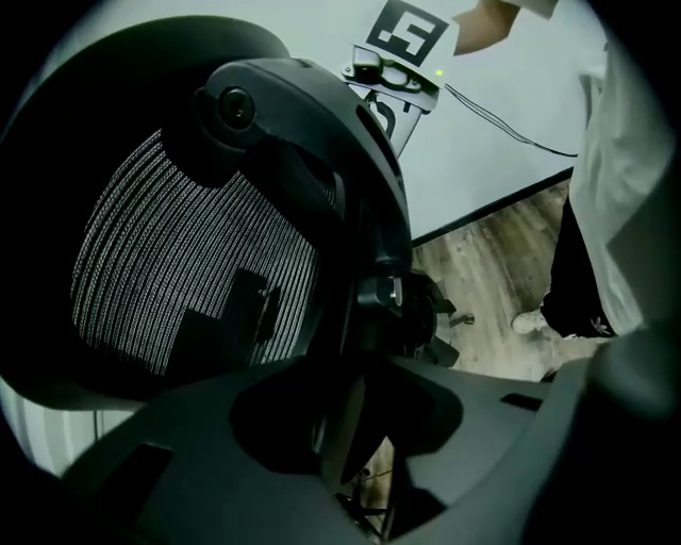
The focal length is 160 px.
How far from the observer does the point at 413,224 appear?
1125mm

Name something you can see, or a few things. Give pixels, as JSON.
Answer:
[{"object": "mesh", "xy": [180, 256]}]
